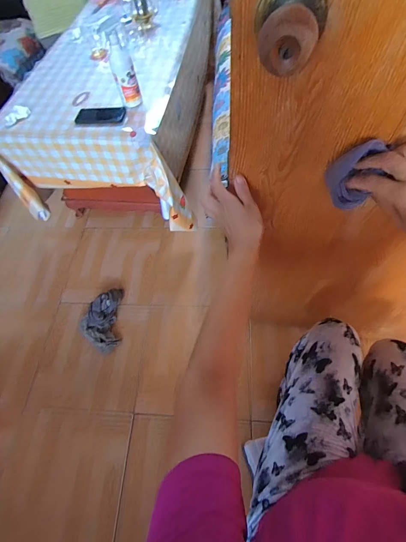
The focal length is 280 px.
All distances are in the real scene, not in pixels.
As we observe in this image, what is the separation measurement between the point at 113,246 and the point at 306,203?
39.33 inches

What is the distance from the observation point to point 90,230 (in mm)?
1327

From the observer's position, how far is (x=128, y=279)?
3.897 ft

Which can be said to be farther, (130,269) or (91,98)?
(130,269)

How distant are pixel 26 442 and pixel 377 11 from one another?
1288 millimetres

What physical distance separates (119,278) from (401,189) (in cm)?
103.3

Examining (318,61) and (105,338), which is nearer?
(318,61)

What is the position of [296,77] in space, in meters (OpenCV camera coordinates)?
(0.116, -0.238, 0.346)

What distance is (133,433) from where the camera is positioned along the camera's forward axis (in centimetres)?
91.0

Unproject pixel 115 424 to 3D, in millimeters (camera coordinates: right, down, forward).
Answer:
(-293, 514, 938)

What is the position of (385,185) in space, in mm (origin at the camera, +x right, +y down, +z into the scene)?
(240, -112, 369)

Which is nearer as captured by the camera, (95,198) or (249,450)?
(249,450)

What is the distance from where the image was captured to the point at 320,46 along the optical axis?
12.32 inches

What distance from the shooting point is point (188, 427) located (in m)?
0.33

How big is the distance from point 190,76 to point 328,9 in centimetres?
108.0

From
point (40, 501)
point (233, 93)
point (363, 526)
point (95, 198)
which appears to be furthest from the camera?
point (95, 198)

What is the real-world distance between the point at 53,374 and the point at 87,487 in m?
0.38

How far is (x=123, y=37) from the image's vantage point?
1.09 meters

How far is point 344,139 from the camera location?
0.40 metres

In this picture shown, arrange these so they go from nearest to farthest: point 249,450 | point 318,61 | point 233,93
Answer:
point 318,61 < point 233,93 < point 249,450

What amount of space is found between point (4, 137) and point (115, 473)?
113.6 cm

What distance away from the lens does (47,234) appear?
4.292 ft

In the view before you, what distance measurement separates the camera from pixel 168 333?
110.4 centimetres
